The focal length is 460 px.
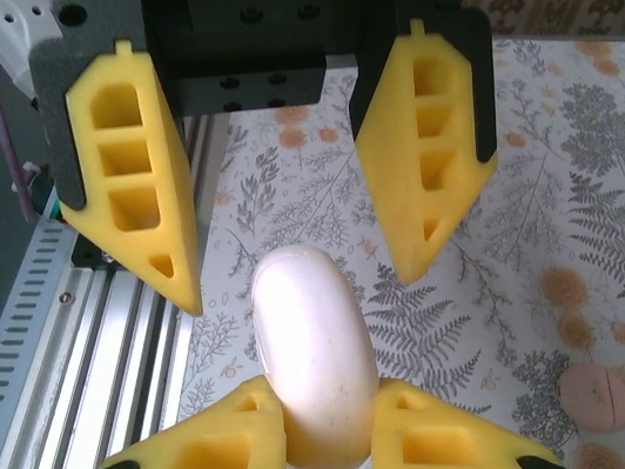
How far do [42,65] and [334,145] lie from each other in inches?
15.84

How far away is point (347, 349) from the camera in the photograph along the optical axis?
0.263 feet

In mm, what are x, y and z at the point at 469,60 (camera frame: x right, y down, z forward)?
(40, -44, 115)

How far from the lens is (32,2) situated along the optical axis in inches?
12.04

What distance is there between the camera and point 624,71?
55.1 centimetres

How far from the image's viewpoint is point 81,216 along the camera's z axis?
105 mm

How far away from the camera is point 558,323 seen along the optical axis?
379mm

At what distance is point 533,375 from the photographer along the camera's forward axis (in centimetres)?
35.7

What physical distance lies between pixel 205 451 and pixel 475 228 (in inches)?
15.74

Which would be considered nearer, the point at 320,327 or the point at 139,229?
the point at 320,327

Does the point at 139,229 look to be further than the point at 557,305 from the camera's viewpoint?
No

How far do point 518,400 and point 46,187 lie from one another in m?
0.48

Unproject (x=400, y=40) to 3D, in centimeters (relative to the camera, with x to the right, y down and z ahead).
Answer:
(2.2, -4.8, 11.2)

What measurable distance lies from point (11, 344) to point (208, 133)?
27.3 cm

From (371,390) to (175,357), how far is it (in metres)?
0.32

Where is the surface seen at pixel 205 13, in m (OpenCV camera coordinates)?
(-0.029, -0.059, 0.122)

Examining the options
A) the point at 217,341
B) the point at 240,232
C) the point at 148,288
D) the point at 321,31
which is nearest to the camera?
the point at 321,31

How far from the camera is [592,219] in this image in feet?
1.43

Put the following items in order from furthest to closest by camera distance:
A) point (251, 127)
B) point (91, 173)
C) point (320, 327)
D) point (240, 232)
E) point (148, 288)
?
point (251, 127) > point (240, 232) > point (148, 288) > point (91, 173) > point (320, 327)

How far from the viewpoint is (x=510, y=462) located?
0.06m

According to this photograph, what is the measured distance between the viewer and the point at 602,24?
2.152 ft

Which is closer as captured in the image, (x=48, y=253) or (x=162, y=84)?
(x=162, y=84)

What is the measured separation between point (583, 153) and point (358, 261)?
279mm
